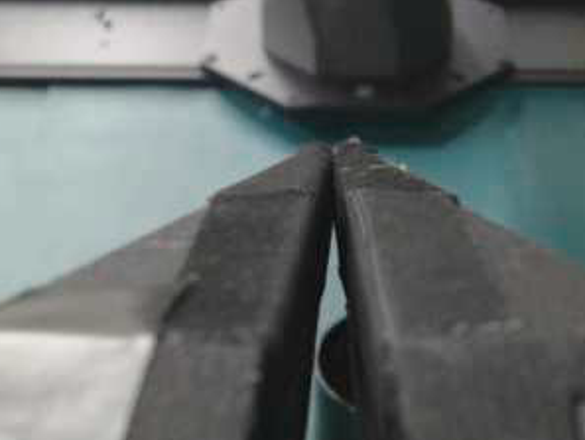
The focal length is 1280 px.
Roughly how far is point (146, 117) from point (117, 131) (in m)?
0.018

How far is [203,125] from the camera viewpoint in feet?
2.042

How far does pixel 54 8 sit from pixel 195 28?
3.49 inches

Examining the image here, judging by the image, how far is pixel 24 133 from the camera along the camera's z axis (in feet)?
2.036

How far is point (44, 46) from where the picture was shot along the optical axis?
27.61 inches

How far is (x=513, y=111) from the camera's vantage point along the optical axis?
617mm

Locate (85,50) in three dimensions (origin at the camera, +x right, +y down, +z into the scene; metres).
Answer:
(-0.112, -0.092, 0.698)

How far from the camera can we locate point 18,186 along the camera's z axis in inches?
22.94

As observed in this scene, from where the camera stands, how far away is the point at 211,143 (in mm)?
608

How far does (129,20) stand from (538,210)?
0.954 feet

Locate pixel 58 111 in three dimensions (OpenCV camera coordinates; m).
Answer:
(-0.115, -0.054, 0.638)

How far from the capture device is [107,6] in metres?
0.743

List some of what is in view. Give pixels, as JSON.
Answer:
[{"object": "holder", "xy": [333, 395]}]

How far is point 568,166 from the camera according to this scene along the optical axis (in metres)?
0.575
